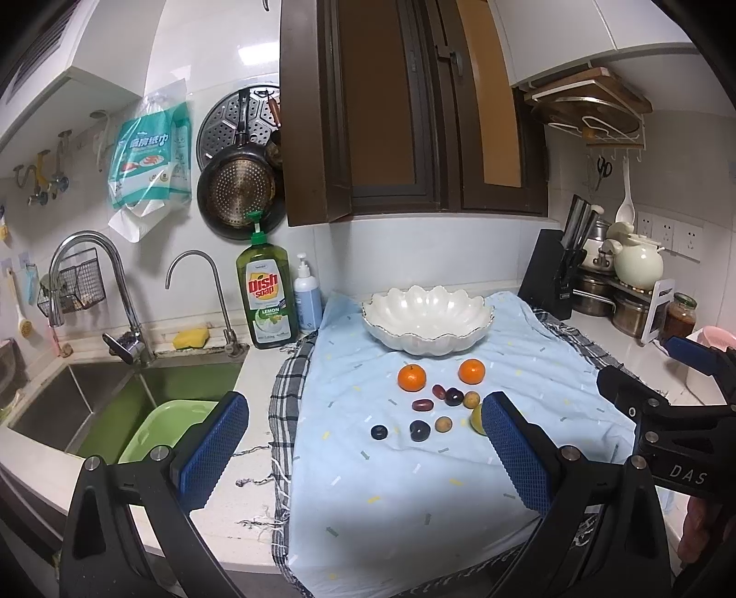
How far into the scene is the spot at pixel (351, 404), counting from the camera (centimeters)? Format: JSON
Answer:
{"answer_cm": 41.6}
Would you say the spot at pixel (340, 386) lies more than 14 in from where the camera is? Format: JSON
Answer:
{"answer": true}
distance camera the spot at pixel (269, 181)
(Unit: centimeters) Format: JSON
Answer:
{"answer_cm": 53.4}
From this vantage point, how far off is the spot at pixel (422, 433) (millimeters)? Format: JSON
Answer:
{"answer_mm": 335}
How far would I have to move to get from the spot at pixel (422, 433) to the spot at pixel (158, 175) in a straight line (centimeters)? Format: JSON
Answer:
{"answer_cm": 71.5}
